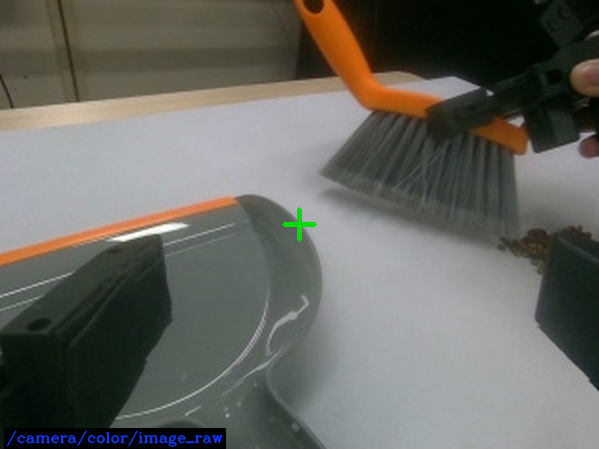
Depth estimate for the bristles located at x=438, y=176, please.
27.3 centimetres.
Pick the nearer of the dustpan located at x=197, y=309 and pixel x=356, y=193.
The dustpan located at x=197, y=309.
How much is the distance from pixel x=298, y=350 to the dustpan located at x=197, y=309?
5.4 centimetres.
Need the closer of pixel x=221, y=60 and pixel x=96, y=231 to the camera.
Pixel x=96, y=231.
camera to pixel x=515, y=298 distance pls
24.4 centimetres.
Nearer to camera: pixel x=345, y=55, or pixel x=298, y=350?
Pixel x=298, y=350.
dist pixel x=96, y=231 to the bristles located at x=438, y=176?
21.8 centimetres.
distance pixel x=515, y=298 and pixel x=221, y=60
154.7 centimetres.
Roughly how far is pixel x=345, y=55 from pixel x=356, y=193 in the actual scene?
10.2 centimetres.
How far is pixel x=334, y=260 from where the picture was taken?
25.1 centimetres.
